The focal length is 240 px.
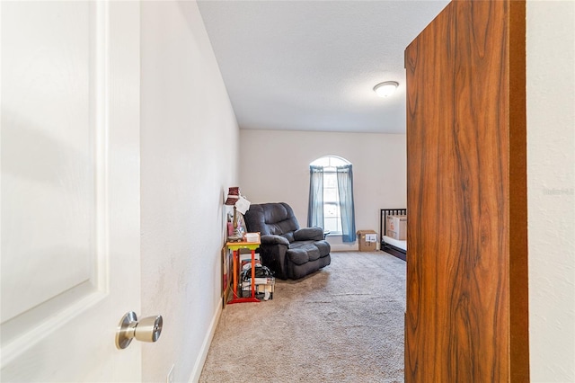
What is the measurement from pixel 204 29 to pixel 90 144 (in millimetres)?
1771

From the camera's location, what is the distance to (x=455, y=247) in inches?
36.4

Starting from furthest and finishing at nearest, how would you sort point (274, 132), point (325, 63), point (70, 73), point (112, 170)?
point (274, 132) → point (325, 63) → point (112, 170) → point (70, 73)

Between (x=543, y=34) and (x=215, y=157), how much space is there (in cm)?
205

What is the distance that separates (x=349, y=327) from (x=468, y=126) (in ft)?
6.37

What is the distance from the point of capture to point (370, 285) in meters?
3.12

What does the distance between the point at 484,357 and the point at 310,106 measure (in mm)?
3216

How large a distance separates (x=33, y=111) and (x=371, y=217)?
207 inches

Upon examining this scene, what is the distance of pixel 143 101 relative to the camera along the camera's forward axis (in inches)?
34.6

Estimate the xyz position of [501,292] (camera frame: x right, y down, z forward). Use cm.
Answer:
(66, 31, 73)

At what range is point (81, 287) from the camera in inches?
15.3

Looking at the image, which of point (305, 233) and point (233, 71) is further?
point (305, 233)

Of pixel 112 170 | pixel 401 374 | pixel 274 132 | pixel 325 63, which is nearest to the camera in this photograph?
pixel 112 170

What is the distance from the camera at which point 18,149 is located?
295 millimetres

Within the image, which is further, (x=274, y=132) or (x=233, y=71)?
(x=274, y=132)

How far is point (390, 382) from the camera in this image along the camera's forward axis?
1531mm

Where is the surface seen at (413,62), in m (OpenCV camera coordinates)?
(0.62, -0.64, 1.17)

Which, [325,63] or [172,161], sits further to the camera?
[325,63]

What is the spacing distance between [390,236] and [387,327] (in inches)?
116

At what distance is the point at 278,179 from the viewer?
4820 mm

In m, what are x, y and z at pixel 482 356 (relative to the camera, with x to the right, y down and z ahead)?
(0.66, 0.56, 0.80)

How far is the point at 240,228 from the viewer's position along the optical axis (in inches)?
115

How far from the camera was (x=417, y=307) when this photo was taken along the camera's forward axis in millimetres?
1144
